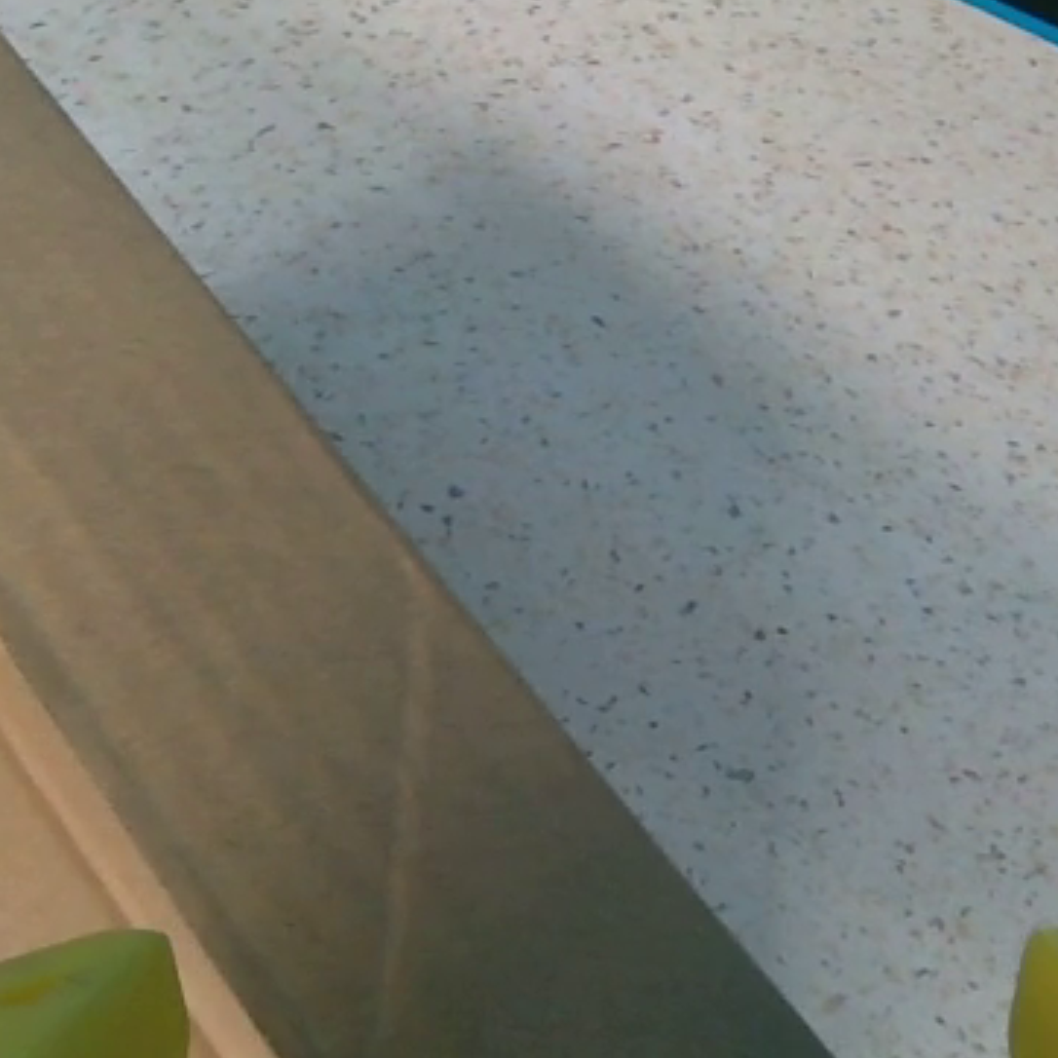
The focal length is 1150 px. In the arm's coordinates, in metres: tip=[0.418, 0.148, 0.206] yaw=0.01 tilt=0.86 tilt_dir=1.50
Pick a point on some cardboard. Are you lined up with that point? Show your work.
Cardboard: pixel (156, 682)
Going straight down, the gripper lands at: (566, 1000)
Gap right in the image ≈ -0.048 m
Gap up in the image ≈ 0.034 m
Image right, in the arm's axes = (cos(yaw), sin(yaw)) = (cos(0.01), sin(0.01)) = (1.000, 0.010)
Image up, in the arm's axes = (-sin(yaw), cos(yaw)) = (-0.010, 1.000)
Move = gap right × image right + gap up × image up = -0.048 × (1.000, 0.010) + 0.034 × (-0.010, 1.000) = (-0.048, 0.034) m
Goal = tip + move = (0.418, 0.148) + (-0.048, 0.034) = (0.370, 0.182) m
Length of the move = √((-0.048)² + 0.034²) = 0.059 m
Lined up (within 0.02 m)? 0.059 ≥ 0.02, so no
